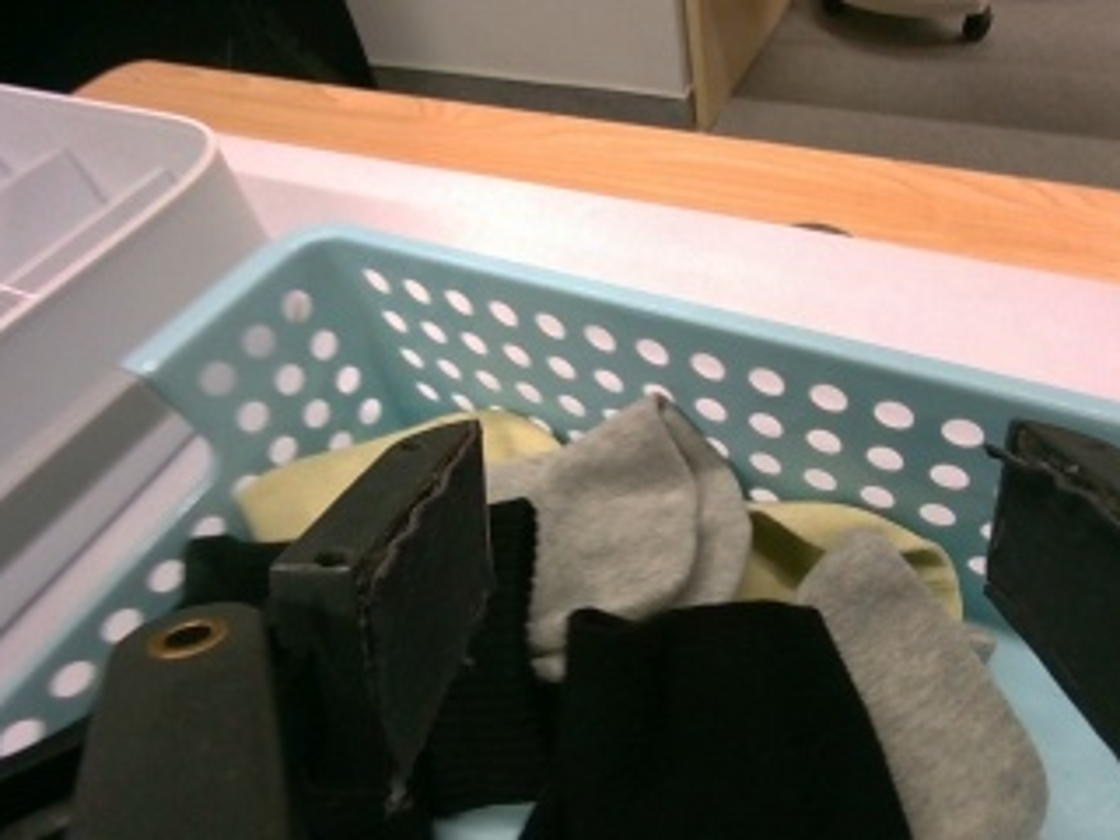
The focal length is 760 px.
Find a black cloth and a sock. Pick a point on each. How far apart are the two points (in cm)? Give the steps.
Black cloth: pixel (719, 743), depth ≈ 14.0 cm
Sock: pixel (957, 743), depth ≈ 15.1 cm
Offset in the image plane ≈ 4.8 cm
Depth offset = 15.1 - 14.0 = 1.1 cm
Distance = √(offset in the image plane² + depth offset²) = √(4.8² + 1.1²) = 4.9 cm
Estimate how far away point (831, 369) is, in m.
0.168
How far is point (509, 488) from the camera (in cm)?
21.8
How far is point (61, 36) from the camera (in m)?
1.098
